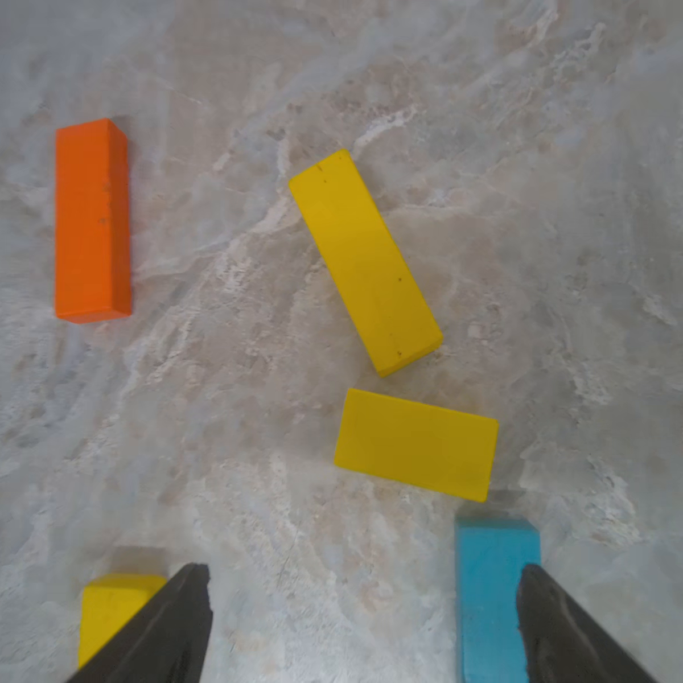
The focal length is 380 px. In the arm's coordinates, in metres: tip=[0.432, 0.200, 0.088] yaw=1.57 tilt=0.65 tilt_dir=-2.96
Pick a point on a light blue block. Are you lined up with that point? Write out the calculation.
Light blue block: at (498, 546)
Spot straight below the gripper: (383, 518)
Offset right in the image ≈ 0.045 m
Offset up in the image ≈ -0.006 m
Image right, in the arm's axes = (cos(yaw), sin(yaw)) = (cos(1.57), sin(1.57)) = (0.001, 1.000)
Image up, in the arm's axes = (-sin(yaw), cos(yaw)) = (-1.000, 0.001)
Move = offset right × image right + offset up × image up = 0.045 × (0.001, 1.000) + (-0.006) × (-1.000, 0.001) = (0.006, 0.045) m
Goal = tip + move = (0.432, 0.200) + (0.006, 0.045) = (0.438, 0.245) m
Length of the move = √(0.006² + 0.045²) = 0.045 m
Lined up (within 0.02 m)? 0.045 ≥ 0.02, so no
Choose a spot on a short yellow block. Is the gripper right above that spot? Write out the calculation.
Short yellow block: at (115, 596)
Spot straight below the gripper: (383, 518)
Offset right in the image ≈ -0.110 m
Offset up in the image ≈ -0.029 m
Image right, in the arm's axes = (cos(yaw), sin(yaw)) = (cos(1.57), sin(1.57)) = (0.001, 1.000)
Image up, in the arm's axes = (-sin(yaw), cos(yaw)) = (-1.000, 0.001)
Move = offset right × image right + offset up × image up = -0.110 × (0.001, 1.000) + (-0.029) × (-1.000, 0.001) = (0.029, -0.110) m
Goal = tip + move = (0.432, 0.200) + (0.029, -0.110) = (0.461, 0.090) m
Length of the move = √(0.029² + (-0.110)²) = 0.114 m
Lined up (within 0.02 m)? 0.114 ≥ 0.02, so no
